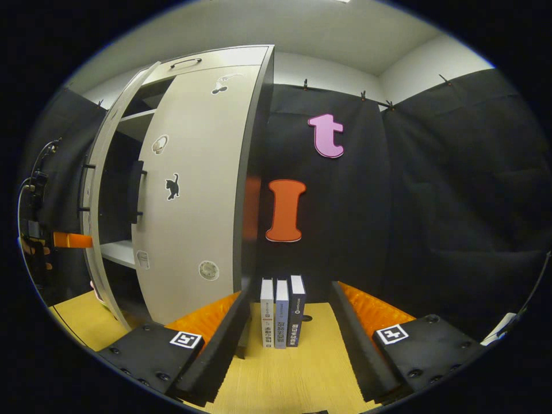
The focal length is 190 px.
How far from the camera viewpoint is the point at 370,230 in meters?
0.821

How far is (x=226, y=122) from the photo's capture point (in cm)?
33.6

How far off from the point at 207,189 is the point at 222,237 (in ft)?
0.355

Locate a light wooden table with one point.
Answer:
[283, 374]

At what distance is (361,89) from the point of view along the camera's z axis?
0.933 metres

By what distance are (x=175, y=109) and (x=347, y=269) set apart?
98.7cm

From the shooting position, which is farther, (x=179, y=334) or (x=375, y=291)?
(x=375, y=291)

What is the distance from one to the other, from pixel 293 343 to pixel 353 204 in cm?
73.3

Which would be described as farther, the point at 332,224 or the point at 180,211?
the point at 332,224

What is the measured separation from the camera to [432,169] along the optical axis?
62.2 cm

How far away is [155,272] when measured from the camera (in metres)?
0.326

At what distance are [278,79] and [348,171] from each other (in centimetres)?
82.4

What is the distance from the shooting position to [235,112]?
0.337 metres

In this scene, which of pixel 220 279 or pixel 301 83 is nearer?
pixel 220 279

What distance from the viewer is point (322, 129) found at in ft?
2.836

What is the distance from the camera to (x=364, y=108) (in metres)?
0.888

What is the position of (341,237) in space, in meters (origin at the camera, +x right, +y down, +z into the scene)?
(0.315, 0.164, 0.823)

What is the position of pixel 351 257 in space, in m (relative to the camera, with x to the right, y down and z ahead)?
(0.369, 0.281, 0.814)

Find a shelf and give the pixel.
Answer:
[117, 250]

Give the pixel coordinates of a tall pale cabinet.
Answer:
(220, 57)
